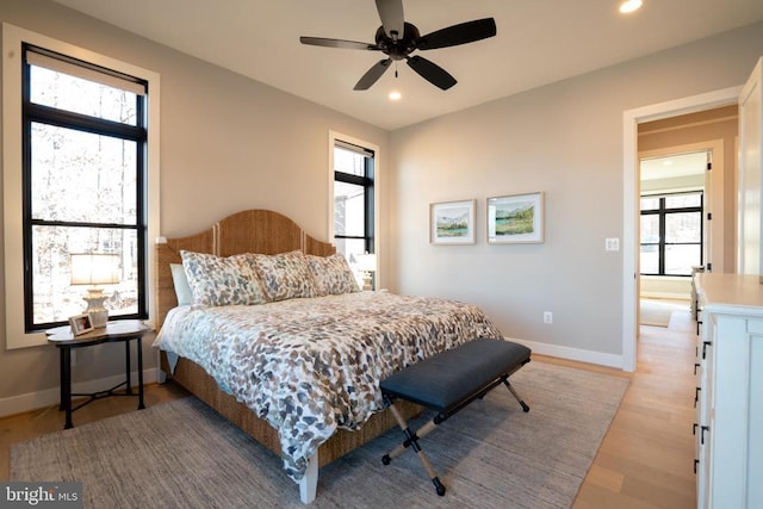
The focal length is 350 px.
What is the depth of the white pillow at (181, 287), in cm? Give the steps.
Edges: (176, 263), (186, 305)
True size ≈ 36.1 cm
Size in pixels = √((186 − 176)² + (305 − 263)²) = 43 px
Distance from the camera = focal length × true size / size in pixels = 350 × 36.1 / 43 = 293.8 cm
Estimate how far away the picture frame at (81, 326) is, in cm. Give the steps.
Edges: (70, 327), (91, 321)
True size ≈ 14.5 cm
Size in pixels = √((91 − 70)² + (327 − 321)²) = 22 px
Distance from the camera = focal length × true size / size in pixels = 350 × 14.5 / 22 = 230.7 cm
